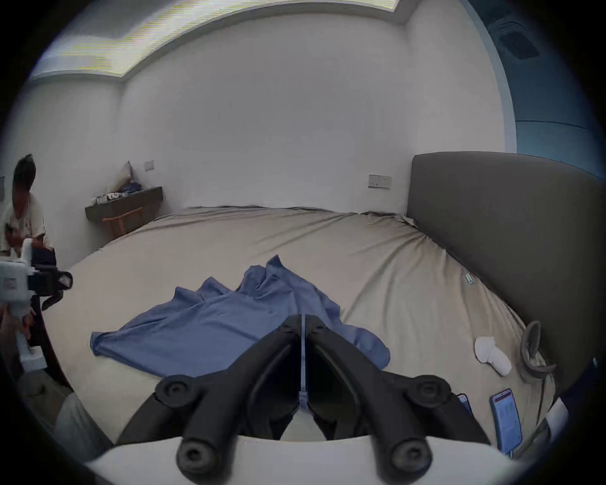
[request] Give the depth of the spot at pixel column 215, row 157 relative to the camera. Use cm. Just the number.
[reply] 126.8
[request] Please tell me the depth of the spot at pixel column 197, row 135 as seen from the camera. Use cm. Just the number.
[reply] 119.7
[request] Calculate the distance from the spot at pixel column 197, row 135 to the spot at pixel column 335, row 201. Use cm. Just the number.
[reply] 131.1
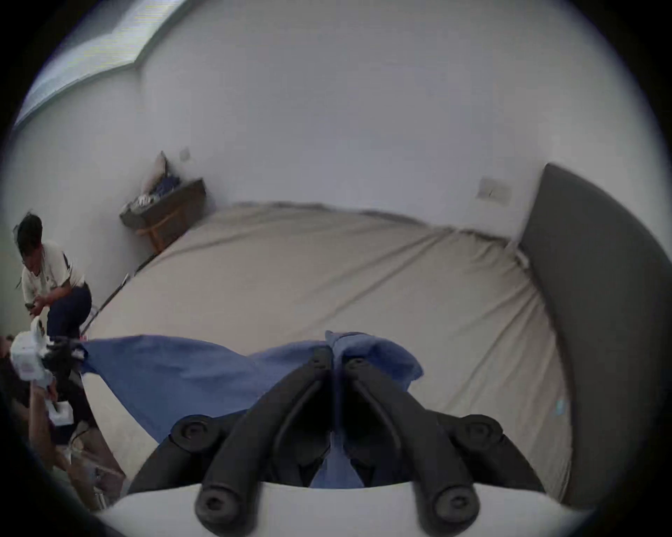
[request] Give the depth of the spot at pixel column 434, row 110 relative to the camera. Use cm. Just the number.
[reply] 62.9
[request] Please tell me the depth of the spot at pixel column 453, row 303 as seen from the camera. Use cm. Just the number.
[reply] 57.0
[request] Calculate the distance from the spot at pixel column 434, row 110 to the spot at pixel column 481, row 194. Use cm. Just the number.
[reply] 47.0
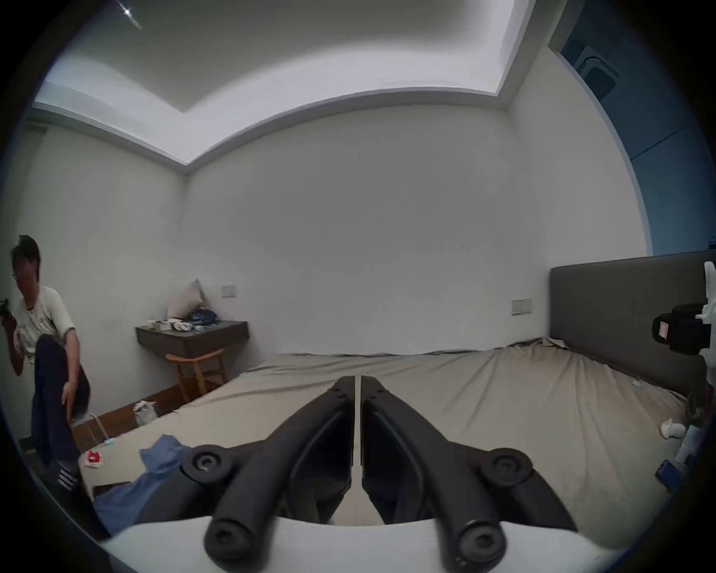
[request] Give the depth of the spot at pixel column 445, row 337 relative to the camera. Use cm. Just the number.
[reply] 126.0
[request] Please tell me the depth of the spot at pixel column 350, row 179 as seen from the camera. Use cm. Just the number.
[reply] 134.8
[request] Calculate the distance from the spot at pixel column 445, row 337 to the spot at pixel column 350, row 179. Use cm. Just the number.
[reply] 123.6
